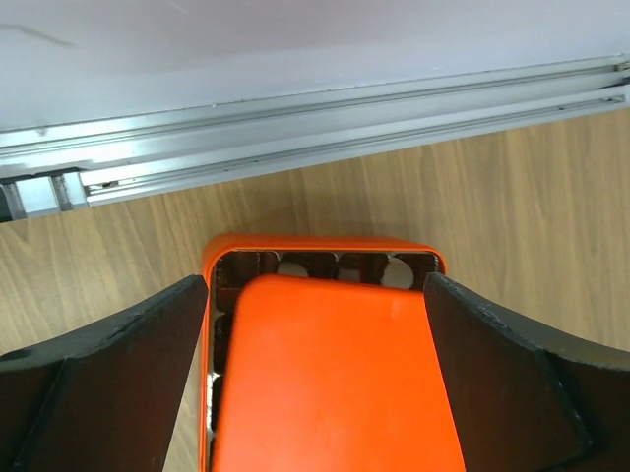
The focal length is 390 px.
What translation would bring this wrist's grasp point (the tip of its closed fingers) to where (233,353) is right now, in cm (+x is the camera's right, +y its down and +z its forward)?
(-5.1, 5.3, 8.8)

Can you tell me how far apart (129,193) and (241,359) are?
147 mm

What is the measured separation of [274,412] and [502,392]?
179 mm

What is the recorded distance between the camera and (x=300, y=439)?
0.238 m

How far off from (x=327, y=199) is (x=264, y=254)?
89 millimetres

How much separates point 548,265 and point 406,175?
20.3 centimetres

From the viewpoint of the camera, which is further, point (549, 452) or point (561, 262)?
point (561, 262)

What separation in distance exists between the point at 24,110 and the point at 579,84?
50.0 centimetres

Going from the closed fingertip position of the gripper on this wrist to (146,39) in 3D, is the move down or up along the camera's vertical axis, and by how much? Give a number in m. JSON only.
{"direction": "up", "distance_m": 0.108}

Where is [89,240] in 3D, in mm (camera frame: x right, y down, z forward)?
(-161, 1, 267)

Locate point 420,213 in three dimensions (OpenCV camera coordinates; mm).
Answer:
(94, -23, 352)

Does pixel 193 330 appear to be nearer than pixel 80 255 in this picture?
Yes

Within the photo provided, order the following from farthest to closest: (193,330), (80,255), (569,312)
(569,312)
(80,255)
(193,330)

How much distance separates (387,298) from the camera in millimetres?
254

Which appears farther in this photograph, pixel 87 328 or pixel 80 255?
pixel 80 255

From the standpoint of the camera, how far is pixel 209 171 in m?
0.292

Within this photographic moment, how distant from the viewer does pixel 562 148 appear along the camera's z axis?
400 millimetres

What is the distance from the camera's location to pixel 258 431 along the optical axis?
235 mm

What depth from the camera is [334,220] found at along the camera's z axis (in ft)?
1.066

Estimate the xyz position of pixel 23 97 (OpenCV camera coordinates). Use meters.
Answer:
(-0.165, -0.079, 0.213)

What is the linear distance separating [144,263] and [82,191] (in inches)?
2.66

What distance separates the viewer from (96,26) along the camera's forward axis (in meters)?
0.153

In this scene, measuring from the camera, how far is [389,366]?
0.822 ft

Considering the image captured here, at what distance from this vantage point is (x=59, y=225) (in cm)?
26.1

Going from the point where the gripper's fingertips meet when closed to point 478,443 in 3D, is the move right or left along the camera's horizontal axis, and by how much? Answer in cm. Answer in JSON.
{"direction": "right", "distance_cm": 4.5}

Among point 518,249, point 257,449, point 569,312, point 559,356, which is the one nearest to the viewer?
point 559,356

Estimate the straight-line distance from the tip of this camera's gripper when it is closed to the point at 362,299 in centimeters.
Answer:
10.9
